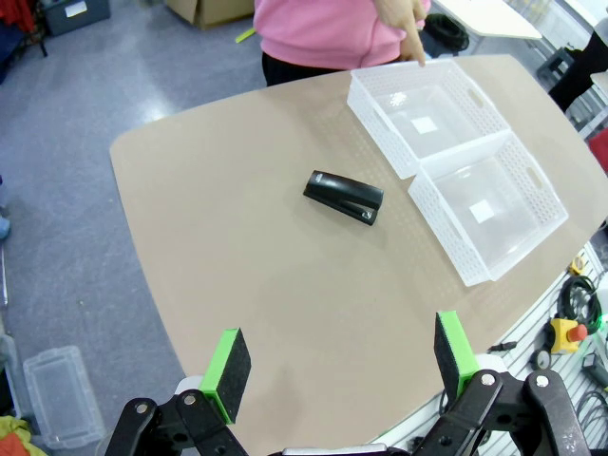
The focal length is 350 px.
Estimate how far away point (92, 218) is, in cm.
138.5
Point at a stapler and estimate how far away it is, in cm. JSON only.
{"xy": [344, 198], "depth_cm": 50.0}
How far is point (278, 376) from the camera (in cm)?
42.1
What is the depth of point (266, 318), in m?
0.450
